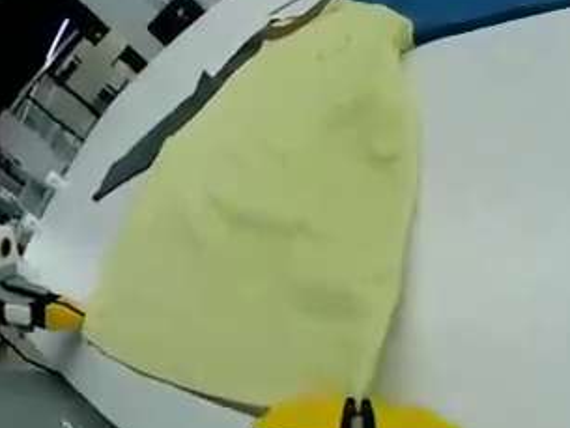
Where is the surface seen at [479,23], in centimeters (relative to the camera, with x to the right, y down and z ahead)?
(11.8, -12.2, 20.6)

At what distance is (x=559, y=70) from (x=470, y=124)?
0.054 m

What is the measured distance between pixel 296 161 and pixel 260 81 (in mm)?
172

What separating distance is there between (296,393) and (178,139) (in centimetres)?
37.7

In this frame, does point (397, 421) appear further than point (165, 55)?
No

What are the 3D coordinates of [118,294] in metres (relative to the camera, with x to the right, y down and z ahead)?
(-0.157, 0.074, 0.340)

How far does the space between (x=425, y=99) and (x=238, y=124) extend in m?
0.189

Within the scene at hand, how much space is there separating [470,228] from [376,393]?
0.071m

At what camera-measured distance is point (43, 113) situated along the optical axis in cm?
505.3

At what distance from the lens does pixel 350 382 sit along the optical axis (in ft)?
0.433

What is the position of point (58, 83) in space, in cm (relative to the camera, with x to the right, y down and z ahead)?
(-358.9, -196.3, 516.4)

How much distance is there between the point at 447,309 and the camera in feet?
0.416

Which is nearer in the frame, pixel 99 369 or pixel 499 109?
pixel 499 109

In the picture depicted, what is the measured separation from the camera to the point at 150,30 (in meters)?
2.680

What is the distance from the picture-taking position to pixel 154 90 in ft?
3.015

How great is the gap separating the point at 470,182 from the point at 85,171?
114.1cm

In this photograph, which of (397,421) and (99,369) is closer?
(397,421)

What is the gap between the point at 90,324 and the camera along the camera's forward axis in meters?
0.360

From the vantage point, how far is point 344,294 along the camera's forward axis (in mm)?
154

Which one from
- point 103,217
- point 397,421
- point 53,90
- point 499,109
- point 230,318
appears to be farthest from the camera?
point 53,90

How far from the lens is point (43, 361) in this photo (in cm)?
44.8

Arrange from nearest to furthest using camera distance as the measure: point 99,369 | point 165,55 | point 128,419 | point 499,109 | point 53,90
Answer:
point 499,109 < point 128,419 < point 99,369 < point 165,55 < point 53,90

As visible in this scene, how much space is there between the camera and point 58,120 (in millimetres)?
5206
